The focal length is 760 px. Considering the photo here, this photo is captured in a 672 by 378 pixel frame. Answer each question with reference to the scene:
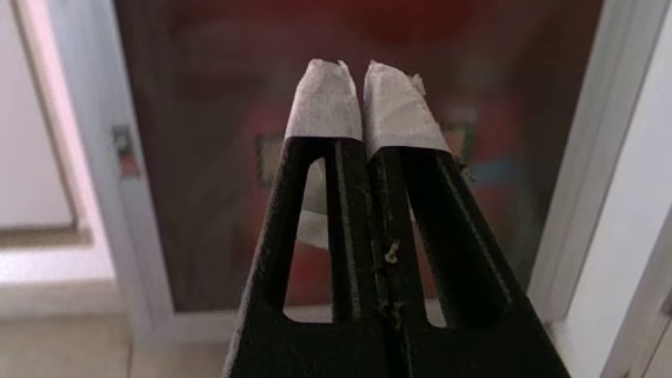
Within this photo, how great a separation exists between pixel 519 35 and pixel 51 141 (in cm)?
76.8

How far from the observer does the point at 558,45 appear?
912mm

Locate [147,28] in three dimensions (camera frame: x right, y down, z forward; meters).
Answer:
(-0.215, -0.183, 0.849)

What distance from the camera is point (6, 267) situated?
1391mm

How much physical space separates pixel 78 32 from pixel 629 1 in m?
0.627

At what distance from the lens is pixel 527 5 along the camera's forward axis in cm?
86.8

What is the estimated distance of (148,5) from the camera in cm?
82.7

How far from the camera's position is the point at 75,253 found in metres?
1.375

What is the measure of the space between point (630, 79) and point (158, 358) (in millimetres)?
949

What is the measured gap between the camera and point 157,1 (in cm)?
82.5

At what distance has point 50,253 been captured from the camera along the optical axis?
1.369 metres

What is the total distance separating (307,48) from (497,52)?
8.91 inches

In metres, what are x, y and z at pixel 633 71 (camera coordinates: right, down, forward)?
(0.360, -0.144, 0.934)

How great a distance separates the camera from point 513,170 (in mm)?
1054

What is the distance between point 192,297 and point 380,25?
0.549 m

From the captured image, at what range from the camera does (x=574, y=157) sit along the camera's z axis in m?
1.036

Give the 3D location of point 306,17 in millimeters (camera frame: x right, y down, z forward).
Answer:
(-34, -196, 855)
